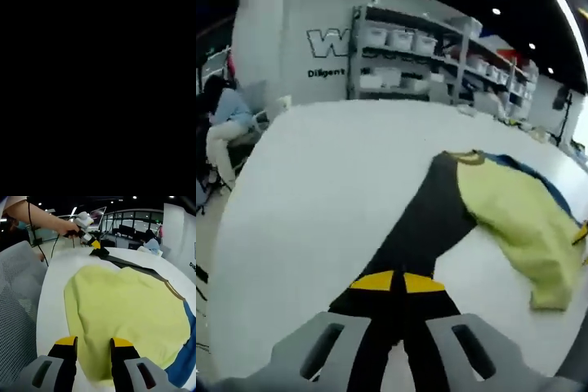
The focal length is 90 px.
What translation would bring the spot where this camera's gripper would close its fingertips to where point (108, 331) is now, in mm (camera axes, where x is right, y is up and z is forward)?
(16, -3, 15)

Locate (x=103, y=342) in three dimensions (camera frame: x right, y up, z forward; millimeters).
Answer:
(10, -78, 124)

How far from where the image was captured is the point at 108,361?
0.100 meters

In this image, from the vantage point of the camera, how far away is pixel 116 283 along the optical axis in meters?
0.247

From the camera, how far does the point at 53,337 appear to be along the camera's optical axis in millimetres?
120

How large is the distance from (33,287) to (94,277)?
0.566 feet

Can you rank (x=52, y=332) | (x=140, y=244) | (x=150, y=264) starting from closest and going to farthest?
(x=52, y=332), (x=150, y=264), (x=140, y=244)

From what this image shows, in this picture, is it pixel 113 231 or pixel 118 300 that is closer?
pixel 118 300

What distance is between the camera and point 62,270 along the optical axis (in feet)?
0.938

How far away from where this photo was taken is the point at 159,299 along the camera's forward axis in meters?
0.214

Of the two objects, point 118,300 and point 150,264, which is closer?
point 118,300

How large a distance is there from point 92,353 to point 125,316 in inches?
3.80

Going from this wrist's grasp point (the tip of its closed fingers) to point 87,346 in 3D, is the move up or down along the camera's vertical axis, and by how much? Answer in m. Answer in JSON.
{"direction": "down", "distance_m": 0.021}

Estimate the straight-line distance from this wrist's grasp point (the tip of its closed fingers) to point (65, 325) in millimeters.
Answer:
63

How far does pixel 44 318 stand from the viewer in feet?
0.477

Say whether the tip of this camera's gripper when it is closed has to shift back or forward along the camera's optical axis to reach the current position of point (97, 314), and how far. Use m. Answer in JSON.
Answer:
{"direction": "forward", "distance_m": 0.039}

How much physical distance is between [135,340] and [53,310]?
17.0cm

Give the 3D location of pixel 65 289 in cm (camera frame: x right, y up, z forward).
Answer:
(-8.2, 1.1, 20.8)

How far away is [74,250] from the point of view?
48.3cm

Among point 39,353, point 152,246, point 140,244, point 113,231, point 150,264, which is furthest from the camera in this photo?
point 113,231

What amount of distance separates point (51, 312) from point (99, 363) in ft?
0.442

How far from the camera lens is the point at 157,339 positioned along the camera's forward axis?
0.126 metres

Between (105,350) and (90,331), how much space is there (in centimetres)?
4.3

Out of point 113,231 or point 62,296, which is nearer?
point 62,296

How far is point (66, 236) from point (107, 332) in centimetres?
42.3

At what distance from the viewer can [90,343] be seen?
12.0cm

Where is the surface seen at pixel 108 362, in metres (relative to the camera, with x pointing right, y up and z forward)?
(0.018, -0.102, 0.099)
